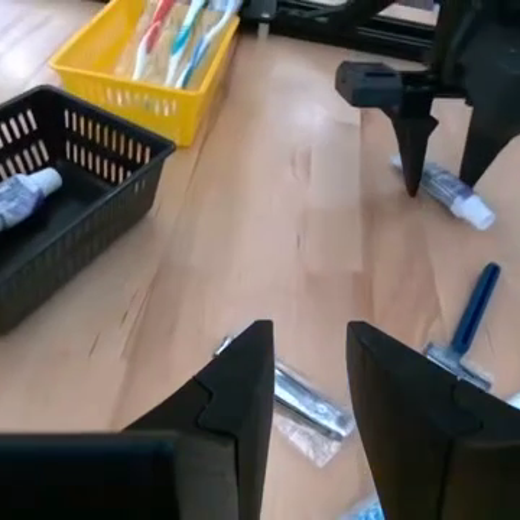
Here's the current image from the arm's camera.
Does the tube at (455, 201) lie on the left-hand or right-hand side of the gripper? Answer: right
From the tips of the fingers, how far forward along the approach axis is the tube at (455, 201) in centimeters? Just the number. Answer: 25.8
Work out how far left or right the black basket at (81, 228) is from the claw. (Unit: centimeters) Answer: 11.0 to the left
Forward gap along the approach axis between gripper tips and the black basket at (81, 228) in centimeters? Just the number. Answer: 14.2
